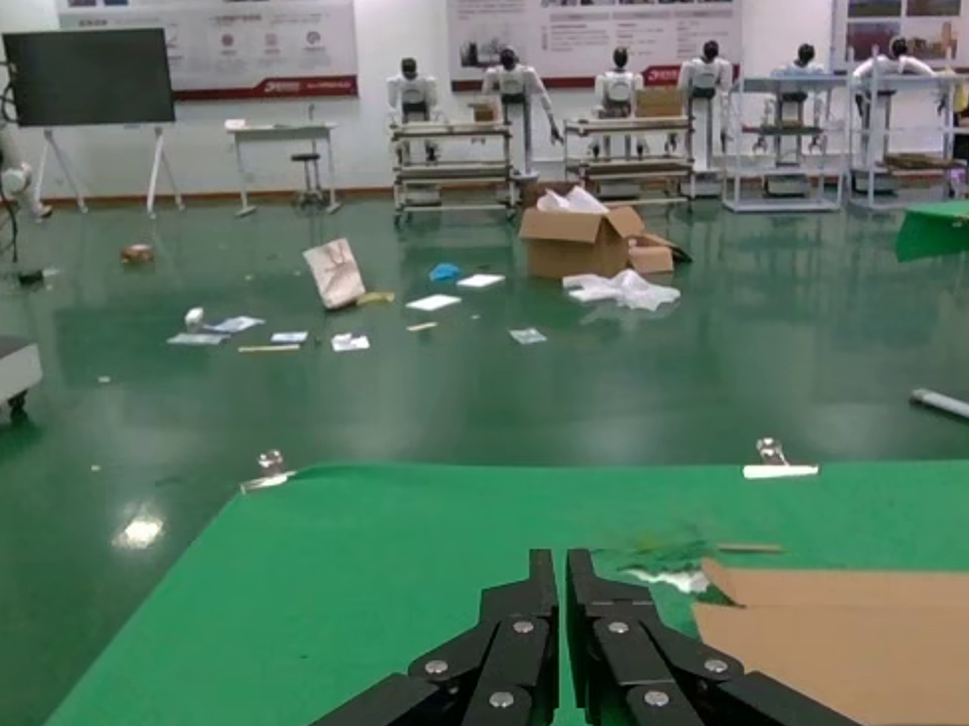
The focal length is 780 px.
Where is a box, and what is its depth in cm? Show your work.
Position in the image: (570, 243)
Edges: (526, 244), (627, 241)
Size in pixels = sqrt((627 - 526)^2 + (244 - 241)^2) = 101 px
Actual size: about 57.5 cm
Depth = focal length * actual size / size in pixels = 780 * 57.5 / 101 = 444.1 cm
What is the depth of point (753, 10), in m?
5.994
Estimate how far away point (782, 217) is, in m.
5.809
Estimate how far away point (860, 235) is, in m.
5.147
